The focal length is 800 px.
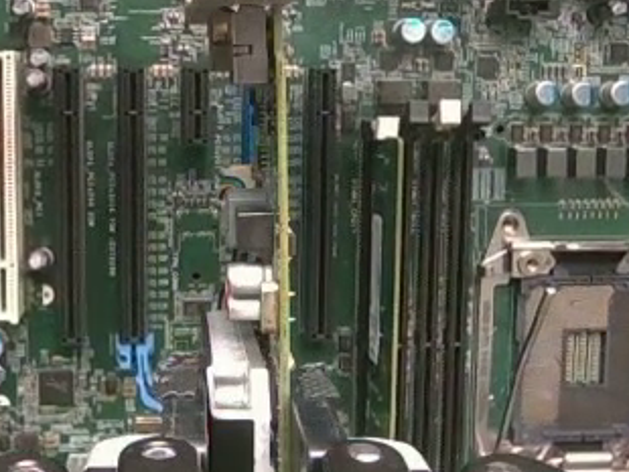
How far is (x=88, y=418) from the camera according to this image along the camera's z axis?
26.9 centimetres

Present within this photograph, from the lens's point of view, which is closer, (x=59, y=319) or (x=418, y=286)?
(x=59, y=319)

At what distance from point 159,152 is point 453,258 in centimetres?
10.6

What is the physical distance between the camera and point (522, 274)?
285 mm

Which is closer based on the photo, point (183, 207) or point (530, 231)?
point (183, 207)

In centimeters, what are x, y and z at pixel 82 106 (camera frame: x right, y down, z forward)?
(-7.4, -4.1, 24.7)

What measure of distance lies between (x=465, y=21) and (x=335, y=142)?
0.060m

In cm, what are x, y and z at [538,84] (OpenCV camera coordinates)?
(7.3, -5.1, 27.2)

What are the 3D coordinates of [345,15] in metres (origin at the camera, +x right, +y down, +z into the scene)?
(0.010, -0.073, 0.262)

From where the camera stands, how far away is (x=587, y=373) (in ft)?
0.986

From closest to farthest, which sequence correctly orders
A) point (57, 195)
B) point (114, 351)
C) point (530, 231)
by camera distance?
point (57, 195)
point (114, 351)
point (530, 231)

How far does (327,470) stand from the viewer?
10.9 centimetres

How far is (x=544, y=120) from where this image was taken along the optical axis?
282mm

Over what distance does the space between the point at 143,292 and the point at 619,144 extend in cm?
17.0

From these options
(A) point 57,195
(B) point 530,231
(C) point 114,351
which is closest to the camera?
(A) point 57,195

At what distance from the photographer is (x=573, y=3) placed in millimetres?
277

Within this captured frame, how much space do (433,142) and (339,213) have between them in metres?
0.038

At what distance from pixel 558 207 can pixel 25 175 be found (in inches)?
7.12

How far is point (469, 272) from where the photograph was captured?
28.5cm

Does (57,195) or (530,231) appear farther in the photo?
(530,231)

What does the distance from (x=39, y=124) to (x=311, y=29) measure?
0.094 m

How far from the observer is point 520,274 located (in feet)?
0.935

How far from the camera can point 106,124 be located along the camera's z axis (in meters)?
0.252
